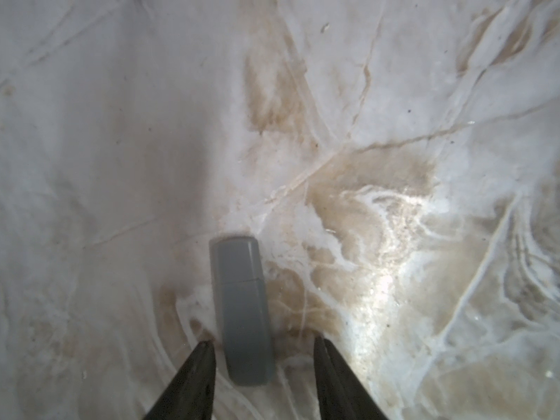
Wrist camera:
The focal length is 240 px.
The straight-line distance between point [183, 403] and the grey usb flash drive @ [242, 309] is 0.033 metres.
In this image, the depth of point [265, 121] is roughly 0.088 metres.
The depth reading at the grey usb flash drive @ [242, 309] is 0.088 metres.
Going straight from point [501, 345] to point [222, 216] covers 0.116 metres.
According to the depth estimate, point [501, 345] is 0.093 metres from the camera.
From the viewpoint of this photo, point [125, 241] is 0.093 metres away.
